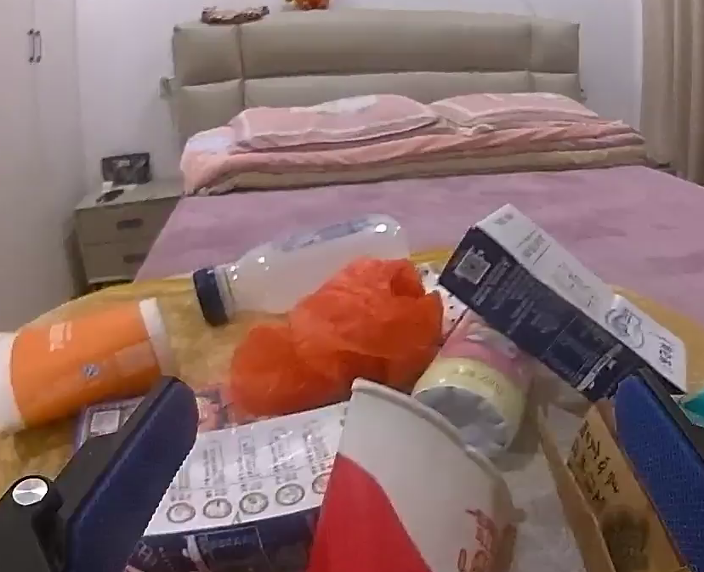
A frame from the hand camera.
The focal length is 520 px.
Question: Which is more close to camera, the point at (42, 282) or the point at (619, 350)?
(1) the point at (619, 350)
(2) the point at (42, 282)
Answer: 1

Question: If I drew a straight line from the point at (213, 495) to the point at (536, 404), how long would it be?
(1) 311 mm
(2) 170 mm
(3) 571 mm
(4) 1047 mm
Answer: 2

Question: Along the camera's viewing axis, how much farther is the point at (213, 495) than the point at (386, 492)?
(1) 28 mm
(2) 43 mm
Answer: 2

Question: Tell me how far into the scene the point at (478, 25) sits, measured from the camera.
(1) 3853 mm
(2) 2106 mm
Answer: 2

Question: What distance is the point at (536, 404) from the camera at?
(1) 263 mm
(2) 447 mm
(3) 154 mm
Answer: 1

Question: If I'm looking through this camera, how far away is the point at (223, 450)?
(1) 871 mm
(2) 208 mm
(3) 425 mm
(4) 101 mm
Answer: 2

